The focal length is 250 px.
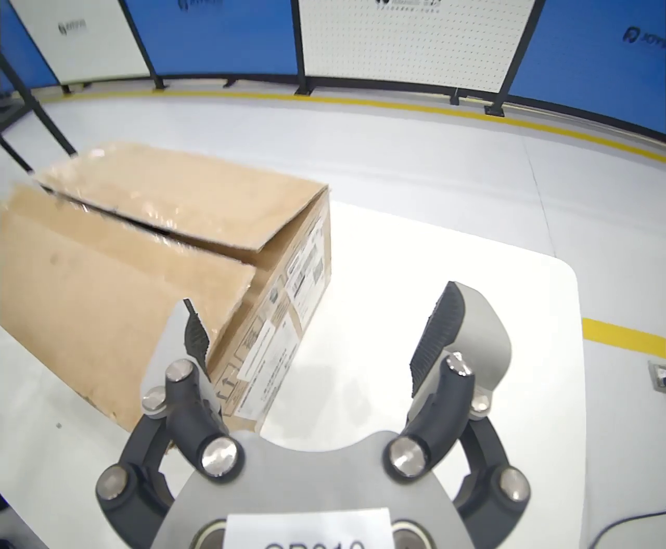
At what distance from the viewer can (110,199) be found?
0.229 metres

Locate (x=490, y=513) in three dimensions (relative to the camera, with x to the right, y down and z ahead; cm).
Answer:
(4.0, 5.8, 5.5)

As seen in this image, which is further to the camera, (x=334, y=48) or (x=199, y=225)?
(x=334, y=48)

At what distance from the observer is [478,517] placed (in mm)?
54

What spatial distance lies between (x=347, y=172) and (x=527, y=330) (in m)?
1.253

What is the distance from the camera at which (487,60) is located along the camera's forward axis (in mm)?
1463

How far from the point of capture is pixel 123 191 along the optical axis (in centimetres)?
23.9

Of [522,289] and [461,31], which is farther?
[461,31]

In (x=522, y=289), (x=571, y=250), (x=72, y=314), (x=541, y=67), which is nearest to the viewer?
(x=72, y=314)

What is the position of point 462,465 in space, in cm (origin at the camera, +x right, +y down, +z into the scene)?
(14.1, 19.7, 24.4)

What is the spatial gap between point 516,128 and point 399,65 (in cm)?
88.6

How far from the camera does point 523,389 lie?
0.276m

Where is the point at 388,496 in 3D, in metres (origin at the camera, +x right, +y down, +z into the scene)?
(0.013, 0.045, 0.049)

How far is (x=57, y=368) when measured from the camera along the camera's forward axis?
0.168 meters

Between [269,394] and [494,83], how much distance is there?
2246 millimetres

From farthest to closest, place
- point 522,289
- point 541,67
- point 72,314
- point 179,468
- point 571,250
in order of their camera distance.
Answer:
1. point 541,67
2. point 571,250
3. point 522,289
4. point 179,468
5. point 72,314

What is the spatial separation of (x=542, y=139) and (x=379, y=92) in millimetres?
1174

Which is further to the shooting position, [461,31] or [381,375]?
[461,31]

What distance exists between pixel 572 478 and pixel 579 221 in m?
1.379

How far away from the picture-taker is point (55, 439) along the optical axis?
27.5cm

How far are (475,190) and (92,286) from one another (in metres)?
1.482

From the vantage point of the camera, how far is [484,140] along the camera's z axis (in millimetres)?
1460

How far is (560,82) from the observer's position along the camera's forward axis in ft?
4.605
